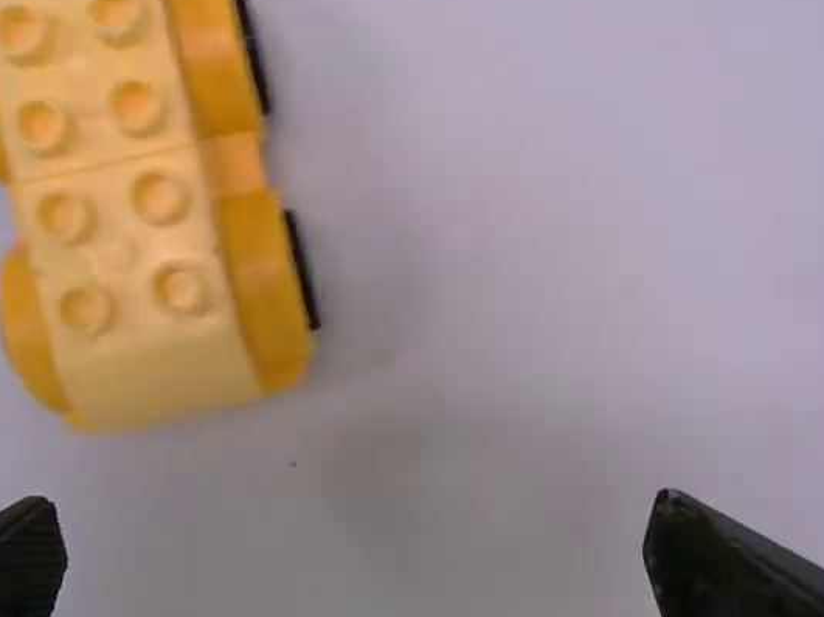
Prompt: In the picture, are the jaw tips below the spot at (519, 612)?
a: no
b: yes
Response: a

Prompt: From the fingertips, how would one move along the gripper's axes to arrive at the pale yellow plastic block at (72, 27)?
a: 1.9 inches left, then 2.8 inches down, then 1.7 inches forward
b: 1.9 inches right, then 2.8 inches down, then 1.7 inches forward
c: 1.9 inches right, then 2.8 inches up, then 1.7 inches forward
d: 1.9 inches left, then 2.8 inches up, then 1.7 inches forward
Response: d

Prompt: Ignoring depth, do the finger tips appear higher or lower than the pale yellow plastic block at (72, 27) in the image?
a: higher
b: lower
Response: b

